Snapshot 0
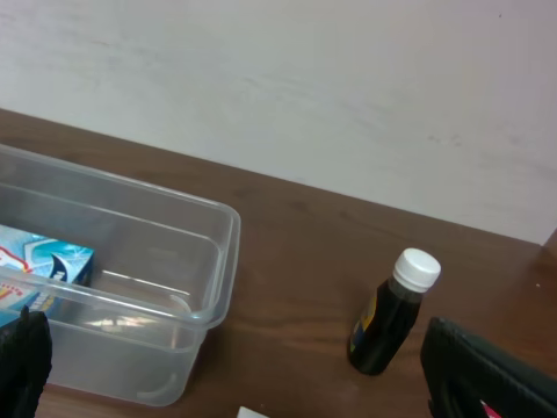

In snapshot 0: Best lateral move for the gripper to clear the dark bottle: left.
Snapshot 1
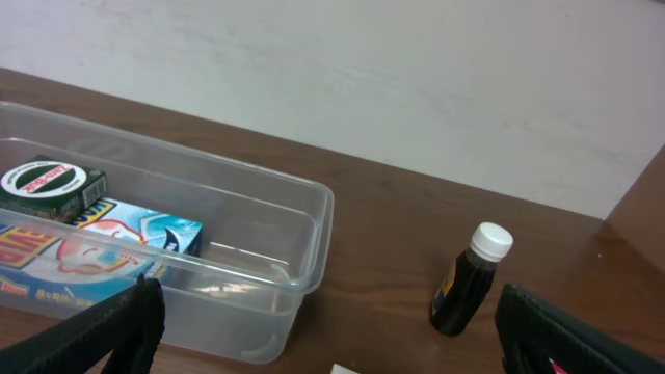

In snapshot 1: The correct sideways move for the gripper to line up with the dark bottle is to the right.
